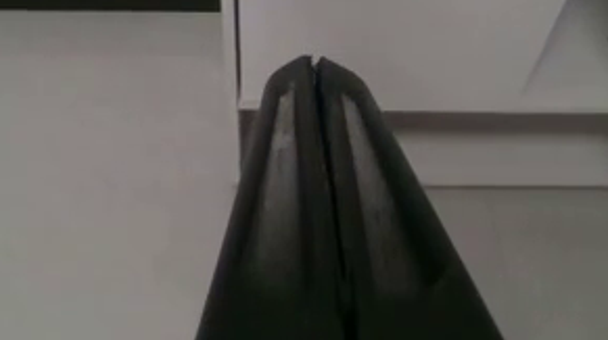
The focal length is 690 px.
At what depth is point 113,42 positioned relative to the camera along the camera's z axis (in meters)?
0.732

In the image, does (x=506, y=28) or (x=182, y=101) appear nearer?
(x=506, y=28)

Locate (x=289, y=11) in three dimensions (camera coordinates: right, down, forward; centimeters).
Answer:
(-1.2, -11.0, 46.2)

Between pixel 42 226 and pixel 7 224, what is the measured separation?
0.033 meters

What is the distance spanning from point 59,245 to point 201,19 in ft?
0.979

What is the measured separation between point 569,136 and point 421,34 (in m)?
0.259

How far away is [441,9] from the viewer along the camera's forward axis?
47.2 centimetres

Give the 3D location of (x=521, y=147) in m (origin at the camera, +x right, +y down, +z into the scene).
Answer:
(0.210, -0.024, 0.675)

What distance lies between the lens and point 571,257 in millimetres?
657

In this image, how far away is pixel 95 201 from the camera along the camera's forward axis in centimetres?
64.1

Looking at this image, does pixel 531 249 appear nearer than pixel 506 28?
No

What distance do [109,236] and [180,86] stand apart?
181mm

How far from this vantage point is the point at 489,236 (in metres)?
0.660

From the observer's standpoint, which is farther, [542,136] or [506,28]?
[542,136]

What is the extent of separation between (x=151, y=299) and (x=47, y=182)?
161 millimetres

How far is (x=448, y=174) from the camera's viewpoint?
67.5 cm

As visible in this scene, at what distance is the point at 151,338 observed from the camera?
582mm

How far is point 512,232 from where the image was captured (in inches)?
26.20

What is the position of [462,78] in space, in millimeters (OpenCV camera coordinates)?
(123, -73, 536)

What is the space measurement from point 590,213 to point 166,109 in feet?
1.431

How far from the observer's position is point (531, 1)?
471 mm
